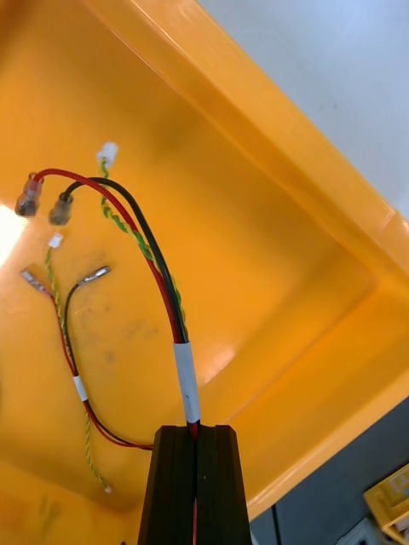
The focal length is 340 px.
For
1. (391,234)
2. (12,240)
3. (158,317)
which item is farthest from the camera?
(158,317)

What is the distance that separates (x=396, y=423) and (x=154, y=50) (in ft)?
5.386

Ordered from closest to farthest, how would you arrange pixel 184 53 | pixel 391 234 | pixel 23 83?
pixel 184 53, pixel 391 234, pixel 23 83

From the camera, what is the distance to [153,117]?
0.186m

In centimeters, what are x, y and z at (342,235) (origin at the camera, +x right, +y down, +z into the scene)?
(9.2, -2.3, 21.4)

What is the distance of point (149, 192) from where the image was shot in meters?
0.200

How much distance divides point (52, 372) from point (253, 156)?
7.93 inches

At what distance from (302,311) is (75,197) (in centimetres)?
16.8

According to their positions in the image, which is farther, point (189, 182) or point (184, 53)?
point (189, 182)

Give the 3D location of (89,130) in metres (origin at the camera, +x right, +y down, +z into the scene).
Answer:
(-0.059, -0.079, 0.185)

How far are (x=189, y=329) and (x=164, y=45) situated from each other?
169 millimetres

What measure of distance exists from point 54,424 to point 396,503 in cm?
180.1

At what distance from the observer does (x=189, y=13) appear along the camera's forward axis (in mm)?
115

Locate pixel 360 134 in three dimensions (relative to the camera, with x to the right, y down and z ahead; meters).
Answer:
(0.097, -0.083, 0.200)

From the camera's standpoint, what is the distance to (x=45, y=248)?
0.681 ft

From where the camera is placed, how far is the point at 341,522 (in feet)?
5.171

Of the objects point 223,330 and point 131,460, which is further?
point 131,460

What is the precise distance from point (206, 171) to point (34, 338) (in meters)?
0.161

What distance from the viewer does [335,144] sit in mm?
201

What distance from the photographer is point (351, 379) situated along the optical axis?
0.681ft

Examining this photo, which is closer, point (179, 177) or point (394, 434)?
point (179, 177)

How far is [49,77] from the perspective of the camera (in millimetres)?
175

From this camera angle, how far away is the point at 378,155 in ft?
0.673
